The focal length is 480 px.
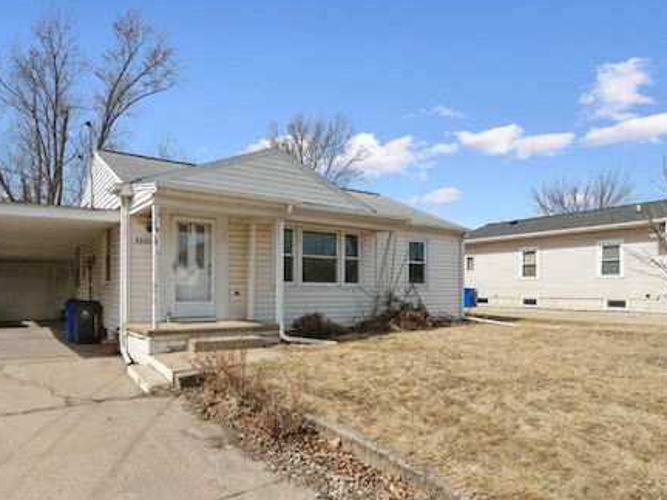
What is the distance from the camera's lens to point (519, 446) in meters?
3.81

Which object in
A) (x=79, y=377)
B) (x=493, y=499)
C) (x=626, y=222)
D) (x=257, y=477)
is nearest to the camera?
(x=493, y=499)

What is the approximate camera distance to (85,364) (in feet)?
26.6

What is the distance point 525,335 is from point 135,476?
9.26 m

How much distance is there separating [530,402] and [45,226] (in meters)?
9.74

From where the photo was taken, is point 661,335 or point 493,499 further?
point 661,335

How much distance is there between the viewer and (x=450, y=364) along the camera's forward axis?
23.7 feet

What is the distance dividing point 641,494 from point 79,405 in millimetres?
5660

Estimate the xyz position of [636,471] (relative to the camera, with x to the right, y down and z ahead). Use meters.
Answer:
(2.13, 1.56, 3.35)

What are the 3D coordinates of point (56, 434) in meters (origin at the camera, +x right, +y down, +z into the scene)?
(-2.70, 1.80, 4.55)

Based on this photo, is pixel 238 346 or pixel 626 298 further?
pixel 626 298

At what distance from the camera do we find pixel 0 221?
9259 millimetres

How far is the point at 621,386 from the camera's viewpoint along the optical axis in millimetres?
5800

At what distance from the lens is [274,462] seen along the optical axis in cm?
396

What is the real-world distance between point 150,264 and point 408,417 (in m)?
6.46

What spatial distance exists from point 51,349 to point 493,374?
870cm

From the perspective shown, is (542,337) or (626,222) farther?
(626,222)

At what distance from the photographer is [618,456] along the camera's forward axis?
3623mm

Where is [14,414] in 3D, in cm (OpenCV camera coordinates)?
(-357, 184, 523)

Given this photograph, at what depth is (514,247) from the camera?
22.7m

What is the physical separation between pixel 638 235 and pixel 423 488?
735 inches

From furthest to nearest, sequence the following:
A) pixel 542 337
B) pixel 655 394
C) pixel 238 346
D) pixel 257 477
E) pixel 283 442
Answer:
pixel 542 337 → pixel 238 346 → pixel 655 394 → pixel 283 442 → pixel 257 477

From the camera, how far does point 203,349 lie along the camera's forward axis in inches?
301
